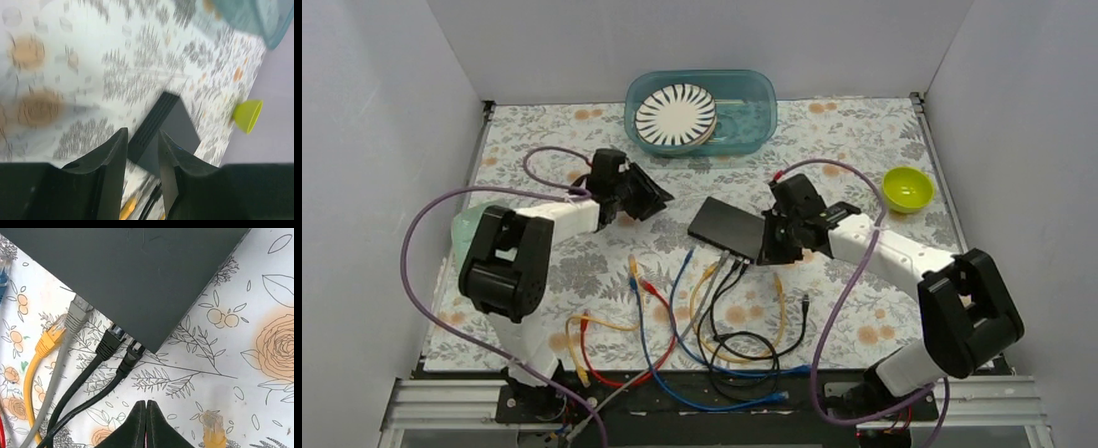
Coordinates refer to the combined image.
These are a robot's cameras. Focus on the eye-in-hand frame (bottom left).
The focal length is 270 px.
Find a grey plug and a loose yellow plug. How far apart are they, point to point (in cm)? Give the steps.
Grey plug: pixel (76, 315), depth ≈ 18.6 cm
Loose yellow plug: pixel (213, 428), depth ≈ 19.6 cm
Offset in the image plane ≈ 12.6 cm
Depth offset = 19.6 - 18.6 = 1.0 cm
Total distance = √(offset in the image plane² + depth offset²) = √(12.6² + 1.0²) = 12.6 cm
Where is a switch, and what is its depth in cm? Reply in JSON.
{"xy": [129, 254], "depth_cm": 14.2}
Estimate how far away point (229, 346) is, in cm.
16.8
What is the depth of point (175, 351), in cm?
18.3
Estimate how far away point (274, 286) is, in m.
0.145
